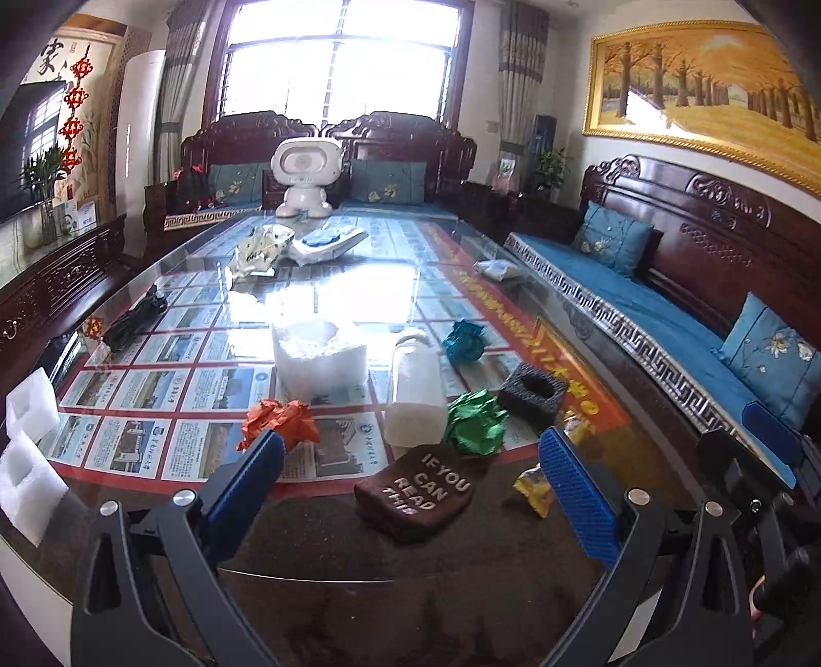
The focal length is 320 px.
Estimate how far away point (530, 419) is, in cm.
31.1
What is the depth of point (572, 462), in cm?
8.5
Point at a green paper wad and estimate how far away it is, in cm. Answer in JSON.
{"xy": [474, 420], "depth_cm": 26.3}
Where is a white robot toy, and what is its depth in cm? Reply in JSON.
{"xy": [305, 177], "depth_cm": 95.1}
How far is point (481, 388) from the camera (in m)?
0.35
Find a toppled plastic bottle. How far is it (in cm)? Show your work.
Pixel: (415, 395)
Edge pixels: (389, 397), (446, 397)
Apparent size = 446 - 389 = 57 px
Real size ≈ 4.6 cm
Distance from the camera = focal length * real size / apparent size = 320 * 4.6 / 57 = 25.8 cm
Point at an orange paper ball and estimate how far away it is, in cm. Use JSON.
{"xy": [279, 423], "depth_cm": 22.0}
